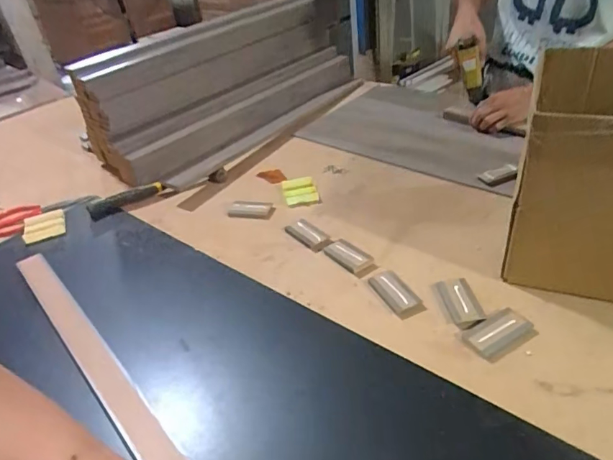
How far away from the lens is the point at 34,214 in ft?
3.068

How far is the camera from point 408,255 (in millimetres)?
731

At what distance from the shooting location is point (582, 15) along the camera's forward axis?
104.6cm

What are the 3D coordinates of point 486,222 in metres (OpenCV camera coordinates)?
(0.305, -0.013, 0.792)

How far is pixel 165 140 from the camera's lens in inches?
38.59

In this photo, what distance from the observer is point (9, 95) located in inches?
86.90

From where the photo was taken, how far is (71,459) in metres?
0.362

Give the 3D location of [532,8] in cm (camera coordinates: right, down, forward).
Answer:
(51.2, -50.1, 106.1)

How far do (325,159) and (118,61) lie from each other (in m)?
0.465

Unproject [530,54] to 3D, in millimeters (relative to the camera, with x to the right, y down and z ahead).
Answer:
(616, -481, 1288)

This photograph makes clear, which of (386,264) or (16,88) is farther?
(16,88)

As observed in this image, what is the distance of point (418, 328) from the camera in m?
0.603

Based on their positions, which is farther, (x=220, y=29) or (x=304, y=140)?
(x=220, y=29)

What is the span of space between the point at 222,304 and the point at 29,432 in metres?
0.430

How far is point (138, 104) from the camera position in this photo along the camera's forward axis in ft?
3.142

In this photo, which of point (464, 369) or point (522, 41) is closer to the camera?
point (464, 369)

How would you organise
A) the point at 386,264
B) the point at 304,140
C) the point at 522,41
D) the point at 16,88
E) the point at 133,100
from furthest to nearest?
the point at 16,88, the point at 522,41, the point at 133,100, the point at 304,140, the point at 386,264

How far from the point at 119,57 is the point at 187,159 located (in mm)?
238

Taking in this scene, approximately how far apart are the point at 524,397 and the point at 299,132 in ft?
1.861

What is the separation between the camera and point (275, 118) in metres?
0.853

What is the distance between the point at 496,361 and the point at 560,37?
2.969 ft

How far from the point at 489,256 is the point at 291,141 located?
1.346 feet

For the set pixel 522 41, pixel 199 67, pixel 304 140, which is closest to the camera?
pixel 304 140
